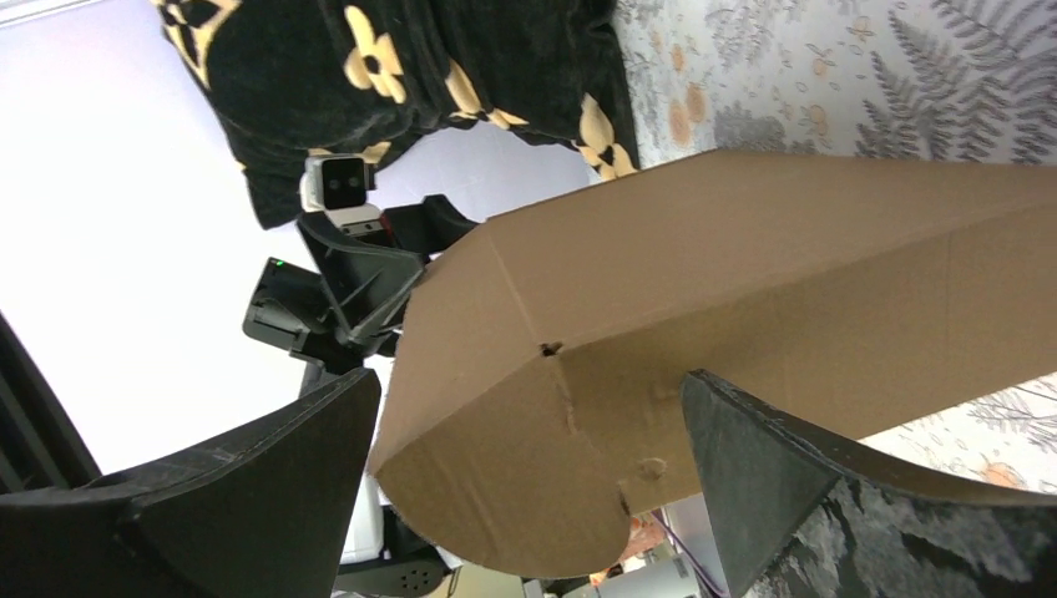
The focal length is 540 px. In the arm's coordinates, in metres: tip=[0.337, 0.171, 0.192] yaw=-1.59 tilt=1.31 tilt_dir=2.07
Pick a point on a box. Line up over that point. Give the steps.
Box: at (838, 279)
Where the gripper would land: (884, 258)
Error right in the image ~ 0.002 m
Error up in the image ~ 0.005 m, after correcting for the viewing angle (in raw pixels, the point is below the landing spot)
Image right, in the arm's axes = (cos(yaw), sin(yaw)) = (cos(-1.59), sin(-1.59)) = (-0.019, -1.000)
Image up, in the arm's axes = (-sin(yaw), cos(yaw)) = (1.000, -0.019)
Move = error right * image right + error up * image up = 0.002 * (-0.019, -1.000) + 0.005 * (1.000, -0.019) = (0.005, -0.002) m
Goal = tip + move = (0.337, 0.171) + (0.005, -0.002) = (0.342, 0.169) m
Distance to move = sqrt(0.005**2 + (-0.002)**2) = 0.005 m
Already lined up (within 0.02 m)? 0.005 < 0.02, so yes
